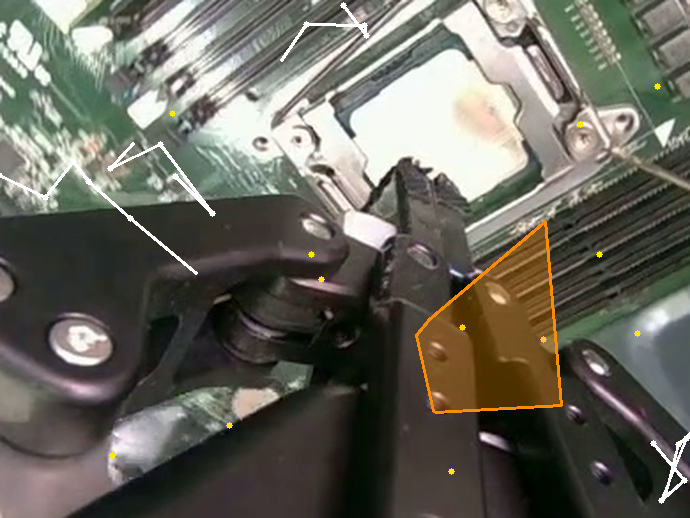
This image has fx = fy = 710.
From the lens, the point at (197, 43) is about 20.3 cm away.
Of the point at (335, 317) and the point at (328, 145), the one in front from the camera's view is the point at (335, 317).
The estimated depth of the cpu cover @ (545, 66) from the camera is 19.4 cm.
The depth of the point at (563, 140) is 20.4 cm.
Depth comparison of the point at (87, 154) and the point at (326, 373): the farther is the point at (87, 154).
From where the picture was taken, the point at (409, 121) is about 20.3 cm away.
